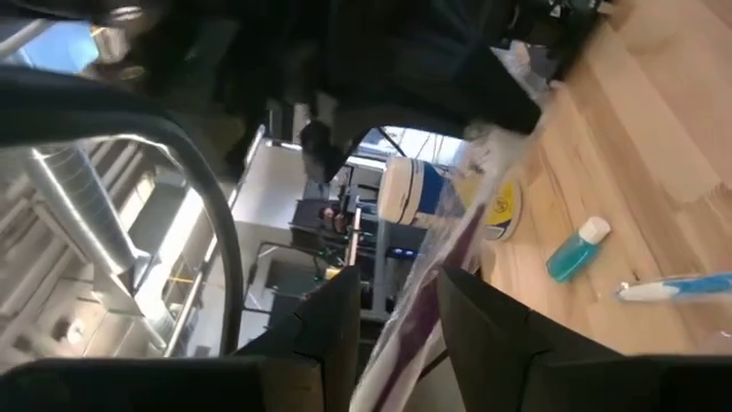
Prompt: Distance from the end of the fingers to the small teal bottle located at column 575, row 253, please.
Response: around 36.8 centimeters

Prompt: Find the gripper displacement, left-right and up-down in the camera view, that aligns it with the toothbrush located at column 679, row 287.
Response: right by 23.4 centimeters, then down by 10.0 centimeters

Prompt: What is the forward (approach-axis) distance from the jaw tips to the toothbrush located at column 679, row 287?
Response: around 15.4 centimeters

